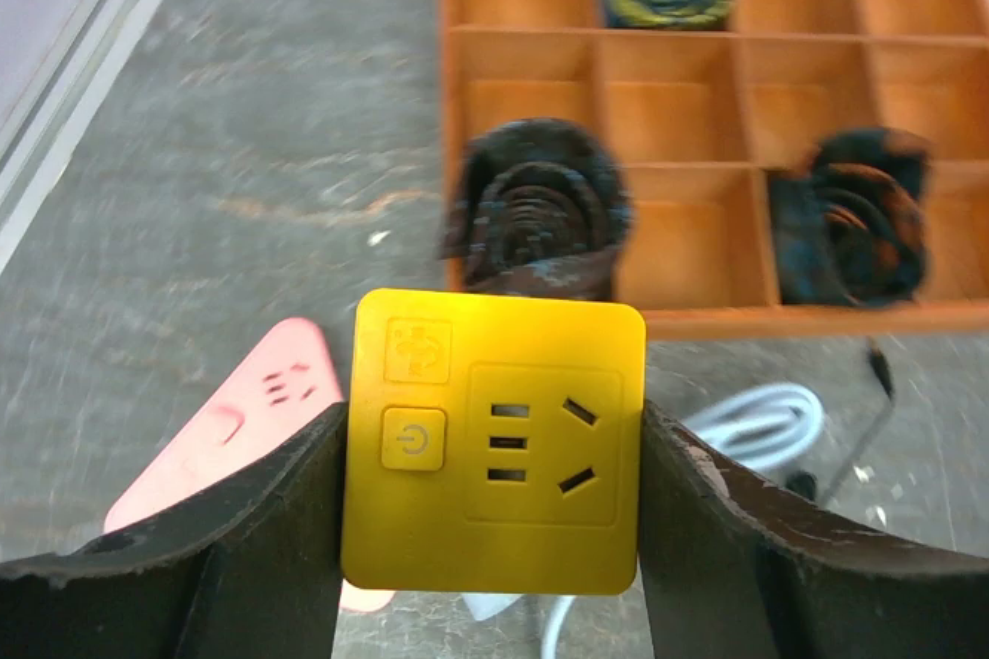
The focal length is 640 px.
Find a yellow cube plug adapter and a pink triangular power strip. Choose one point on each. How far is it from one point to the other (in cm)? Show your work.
Yellow cube plug adapter: at (498, 379), depth ≈ 12.4 cm
Pink triangular power strip: at (279, 391), depth ≈ 31.8 cm
Gap across the image ≈ 11.1 cm
Depth gap = 31.8 - 12.4 = 19.4 cm
Distance = sqrt(gap across the image^2 + depth gap^2) = sqrt(11.1^2 + 19.4^2) = 22.4 cm
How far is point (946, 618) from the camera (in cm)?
4.7
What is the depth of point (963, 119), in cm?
41.1
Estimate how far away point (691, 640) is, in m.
0.101
